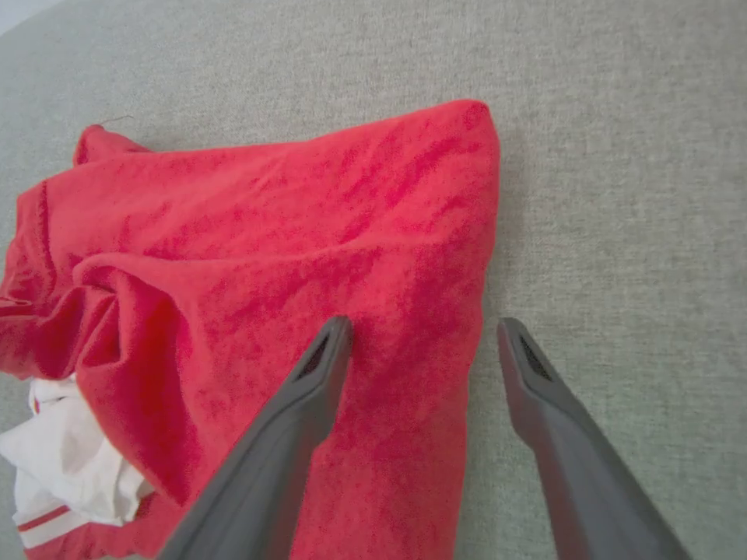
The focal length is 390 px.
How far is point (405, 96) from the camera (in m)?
0.16
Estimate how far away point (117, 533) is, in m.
0.15
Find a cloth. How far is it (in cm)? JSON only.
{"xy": [82, 487], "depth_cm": 14.2}
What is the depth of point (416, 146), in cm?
12.5
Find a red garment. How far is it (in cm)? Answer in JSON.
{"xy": [193, 253], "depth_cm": 14.6}
